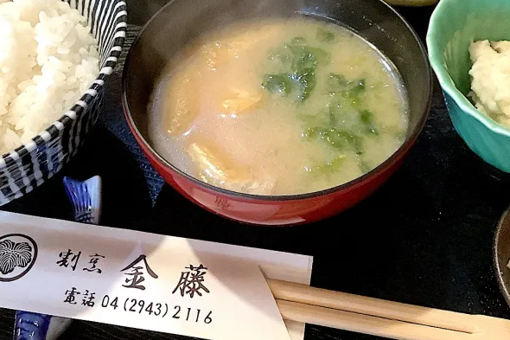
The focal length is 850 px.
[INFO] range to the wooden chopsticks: 0.286m
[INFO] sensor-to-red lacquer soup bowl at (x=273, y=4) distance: 0.357m
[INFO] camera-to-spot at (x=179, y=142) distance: 0.317m
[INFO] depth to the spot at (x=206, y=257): 0.299m
